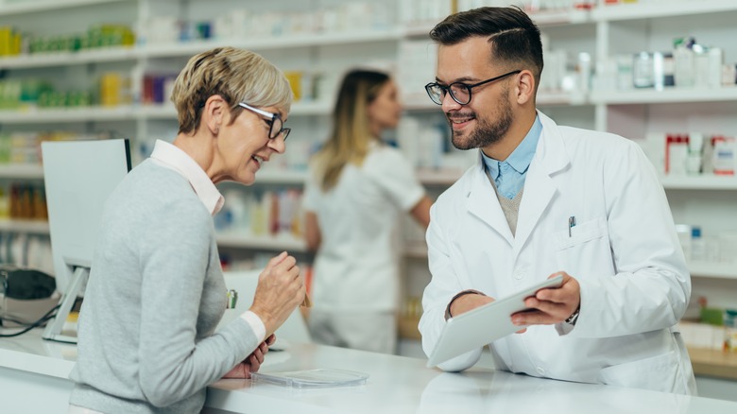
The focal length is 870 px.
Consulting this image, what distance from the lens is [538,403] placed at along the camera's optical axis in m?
1.84

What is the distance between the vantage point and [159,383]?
1.70 metres

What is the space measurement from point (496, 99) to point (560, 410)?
32.5 inches

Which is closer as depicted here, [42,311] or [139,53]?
[42,311]

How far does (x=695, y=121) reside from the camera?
4027mm

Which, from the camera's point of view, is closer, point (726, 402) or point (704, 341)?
point (726, 402)

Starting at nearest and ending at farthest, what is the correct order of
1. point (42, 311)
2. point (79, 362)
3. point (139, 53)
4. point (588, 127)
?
point (79, 362) → point (42, 311) → point (588, 127) → point (139, 53)

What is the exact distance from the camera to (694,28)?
4.02 meters

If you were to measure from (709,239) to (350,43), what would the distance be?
2.47m

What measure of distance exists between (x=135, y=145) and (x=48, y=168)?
366 cm

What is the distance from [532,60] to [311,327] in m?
2.49

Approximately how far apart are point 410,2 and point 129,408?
3.19 metres

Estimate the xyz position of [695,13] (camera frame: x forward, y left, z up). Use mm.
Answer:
(3902, -1475, 870)

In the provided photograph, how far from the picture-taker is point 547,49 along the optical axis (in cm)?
414

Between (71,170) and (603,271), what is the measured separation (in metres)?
1.49

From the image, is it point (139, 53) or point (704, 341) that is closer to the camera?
point (704, 341)

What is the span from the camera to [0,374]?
2.36m

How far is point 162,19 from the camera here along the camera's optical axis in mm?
5605

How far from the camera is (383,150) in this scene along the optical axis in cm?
420

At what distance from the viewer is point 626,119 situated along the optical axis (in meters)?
4.07

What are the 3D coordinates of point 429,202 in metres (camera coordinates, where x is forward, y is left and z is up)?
(4.22, -0.30, 0.02)

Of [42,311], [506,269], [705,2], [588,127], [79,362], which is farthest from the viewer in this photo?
[588,127]

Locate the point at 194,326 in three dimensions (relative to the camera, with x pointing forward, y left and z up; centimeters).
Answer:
(173, 35, -24)
